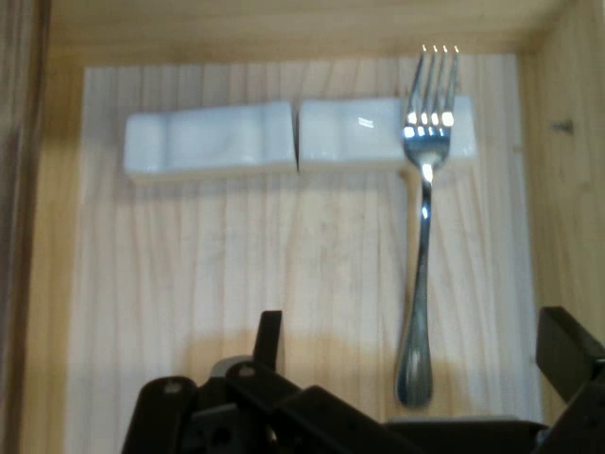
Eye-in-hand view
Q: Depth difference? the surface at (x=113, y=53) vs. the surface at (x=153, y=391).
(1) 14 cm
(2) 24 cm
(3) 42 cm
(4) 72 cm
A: 2
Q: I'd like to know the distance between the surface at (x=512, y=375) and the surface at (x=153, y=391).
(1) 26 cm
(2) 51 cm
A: 1
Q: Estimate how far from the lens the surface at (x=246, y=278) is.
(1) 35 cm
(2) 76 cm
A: 1
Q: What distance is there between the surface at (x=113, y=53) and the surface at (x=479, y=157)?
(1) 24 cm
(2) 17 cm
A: 1
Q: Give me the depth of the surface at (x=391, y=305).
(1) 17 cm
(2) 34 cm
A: 2
